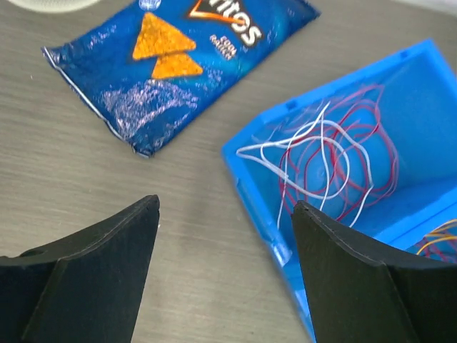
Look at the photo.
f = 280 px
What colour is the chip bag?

The chip bag is mostly blue.

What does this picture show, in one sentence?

Two black gripper fingers reach over a wood-look surface holding a blue bag of chips and a blue bin with rubber bands in it.

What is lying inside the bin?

Loose rubber bands are lying inside the bin.

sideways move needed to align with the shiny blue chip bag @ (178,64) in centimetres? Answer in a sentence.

The lateral move that lines the hand up with the shiny blue chip bag @ (178,64) is 6.1 cm left.

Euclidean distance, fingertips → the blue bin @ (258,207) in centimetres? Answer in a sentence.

The blue bin @ (258,207) sits 14.7 cm from the gripper's fingertips.

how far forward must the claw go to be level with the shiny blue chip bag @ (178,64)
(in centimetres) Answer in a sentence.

Counting only the direction the gripper points, the shiny blue chip bag @ (178,64) is ahead of the jaw tips by 23.7 cm.

